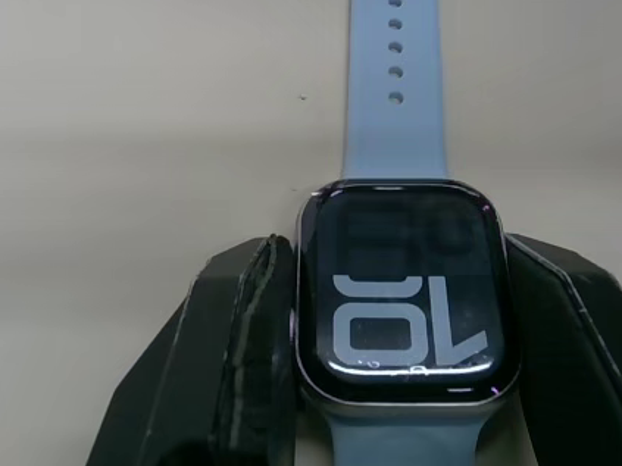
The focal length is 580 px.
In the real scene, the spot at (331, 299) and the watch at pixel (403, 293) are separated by 1 cm, point to point.
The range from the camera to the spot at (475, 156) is 12 cm.
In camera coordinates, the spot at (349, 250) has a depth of 9 cm.
